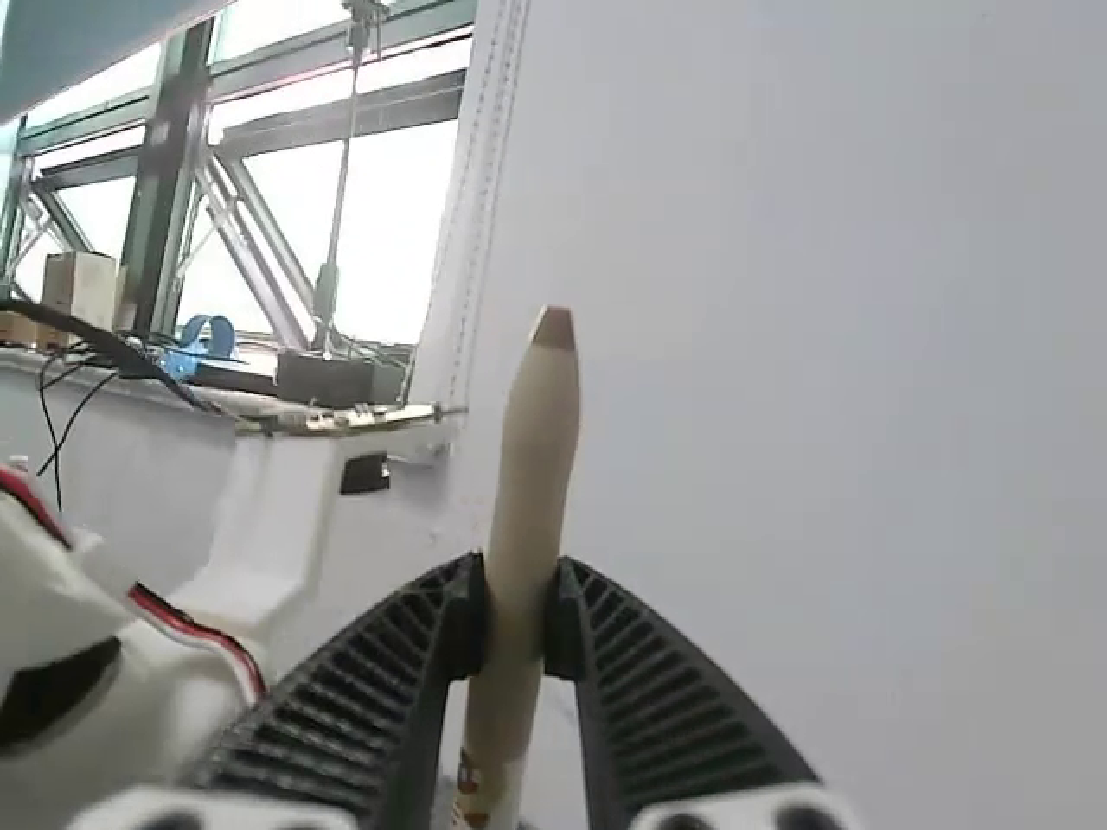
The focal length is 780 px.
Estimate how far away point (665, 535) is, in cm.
62.1
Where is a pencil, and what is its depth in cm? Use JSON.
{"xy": [533, 433], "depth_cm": 11.8}
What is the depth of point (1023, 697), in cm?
46.2
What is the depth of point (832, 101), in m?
0.568
